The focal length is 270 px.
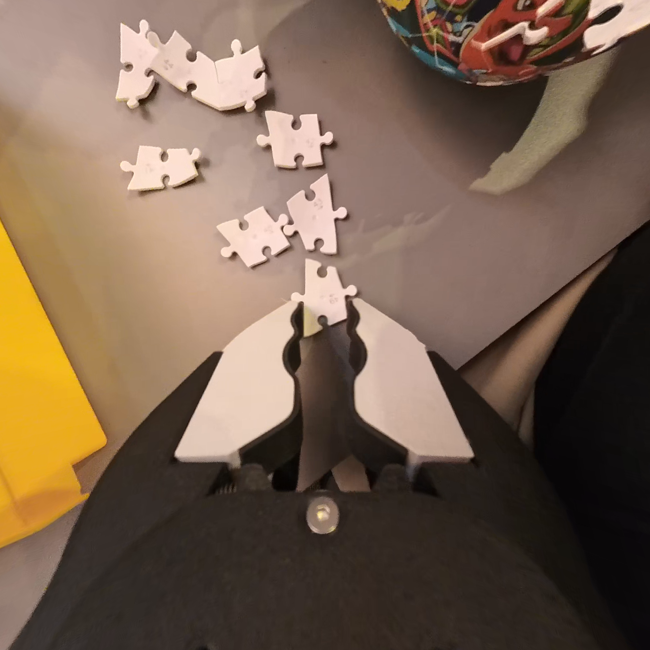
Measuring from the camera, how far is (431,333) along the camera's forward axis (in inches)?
5.59

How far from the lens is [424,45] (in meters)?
0.099

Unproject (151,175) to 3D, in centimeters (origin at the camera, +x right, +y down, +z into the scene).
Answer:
(-9.6, -8.3, 15.1)

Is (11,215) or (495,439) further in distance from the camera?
(11,215)

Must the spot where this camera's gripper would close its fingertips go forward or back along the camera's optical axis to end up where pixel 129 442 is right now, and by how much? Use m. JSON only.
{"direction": "back", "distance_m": 0.078}

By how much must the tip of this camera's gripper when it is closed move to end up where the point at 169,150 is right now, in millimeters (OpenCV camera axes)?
(-86, -86, 7)

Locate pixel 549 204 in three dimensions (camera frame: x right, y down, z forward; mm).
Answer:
(111, -60, 135)

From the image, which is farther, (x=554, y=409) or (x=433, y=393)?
(x=554, y=409)

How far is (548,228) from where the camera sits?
5.33 inches

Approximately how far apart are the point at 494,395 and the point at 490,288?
0.183 ft

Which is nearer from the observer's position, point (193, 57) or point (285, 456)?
point (285, 456)

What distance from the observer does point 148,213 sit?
15.4 cm

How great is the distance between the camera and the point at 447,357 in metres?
0.141

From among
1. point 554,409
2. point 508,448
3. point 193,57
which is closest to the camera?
point 508,448

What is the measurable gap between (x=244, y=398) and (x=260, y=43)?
18.5cm

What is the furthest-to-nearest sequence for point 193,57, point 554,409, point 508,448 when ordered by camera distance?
point 193,57, point 554,409, point 508,448

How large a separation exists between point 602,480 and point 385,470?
0.104m

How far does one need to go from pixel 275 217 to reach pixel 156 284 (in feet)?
0.254

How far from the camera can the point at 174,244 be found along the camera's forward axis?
0.153 m

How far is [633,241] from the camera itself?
0.133m

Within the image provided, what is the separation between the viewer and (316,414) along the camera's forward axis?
0.148 metres

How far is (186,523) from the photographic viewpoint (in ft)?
0.156

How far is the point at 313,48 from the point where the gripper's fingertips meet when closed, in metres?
0.135

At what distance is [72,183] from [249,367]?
170mm

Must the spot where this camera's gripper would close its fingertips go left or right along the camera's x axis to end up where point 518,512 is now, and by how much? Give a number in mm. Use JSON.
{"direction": "right", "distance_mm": 37}

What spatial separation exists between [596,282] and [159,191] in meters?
0.234

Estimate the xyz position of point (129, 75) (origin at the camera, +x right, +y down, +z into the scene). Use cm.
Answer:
(-10.9, -13.8, 15.1)
